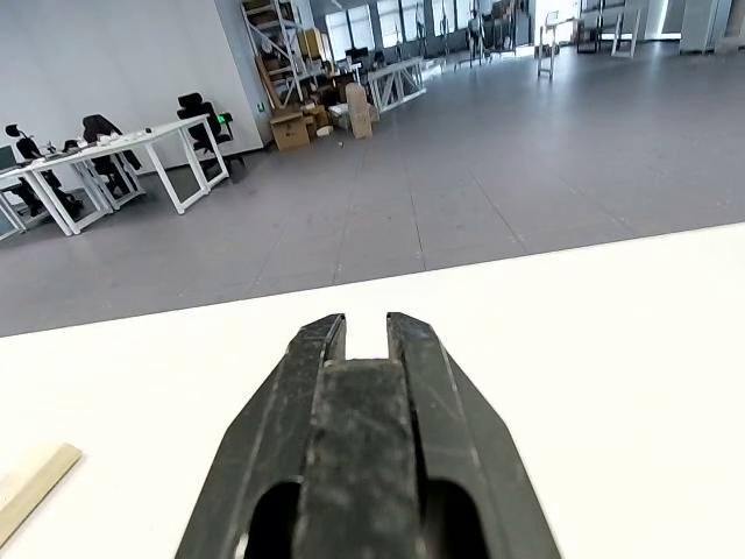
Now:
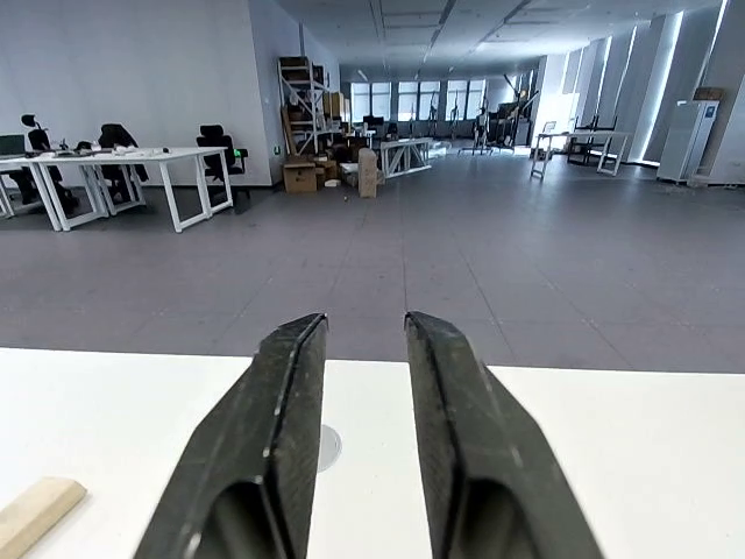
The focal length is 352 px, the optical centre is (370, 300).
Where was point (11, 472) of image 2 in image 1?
[12, 447]
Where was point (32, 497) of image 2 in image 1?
[24, 465]
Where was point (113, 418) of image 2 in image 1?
[108, 381]
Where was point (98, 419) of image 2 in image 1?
[93, 384]
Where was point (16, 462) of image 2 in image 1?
[17, 437]
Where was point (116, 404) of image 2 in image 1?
[111, 367]
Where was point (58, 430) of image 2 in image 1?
[56, 400]
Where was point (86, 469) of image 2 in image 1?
[83, 432]
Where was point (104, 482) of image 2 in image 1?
[100, 441]
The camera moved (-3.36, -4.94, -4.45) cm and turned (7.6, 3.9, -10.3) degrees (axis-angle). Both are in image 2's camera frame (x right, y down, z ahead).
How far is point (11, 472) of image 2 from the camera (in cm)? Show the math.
Same point in image 1: (12, 447)
Lens distortion: too large to triangulate
Depth ~ 31.7 cm
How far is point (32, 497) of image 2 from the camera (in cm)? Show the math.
Same point in image 1: (24, 465)
Lens distortion: small
With the camera's turn undone = (24, 465) rotated by (-7.6, -3.9, 10.3) degrees = (-85, 463)
Disparity in x = -85 - 32 = -117 px
Pixels from centre = -85 - 370 = -455 px
Depth = (focal length * move right - pixels from centre * move ahead) / disparity = (352 * (-3.36) - (-455) * (-4.45)) / (-117) = (-1182.72 - 2024.75) / (-117) = -3207.47 / (-117) = 27.4 cm
